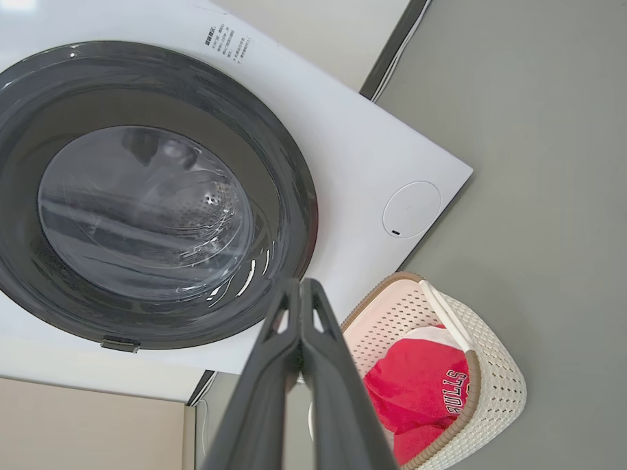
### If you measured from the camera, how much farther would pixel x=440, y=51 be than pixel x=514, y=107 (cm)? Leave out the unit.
30.1

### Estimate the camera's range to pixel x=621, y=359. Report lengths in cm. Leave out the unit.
38.3

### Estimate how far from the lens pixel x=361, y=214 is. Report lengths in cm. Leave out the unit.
62.3

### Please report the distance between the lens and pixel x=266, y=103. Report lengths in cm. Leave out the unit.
48.4

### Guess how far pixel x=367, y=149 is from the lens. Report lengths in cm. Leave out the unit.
56.7

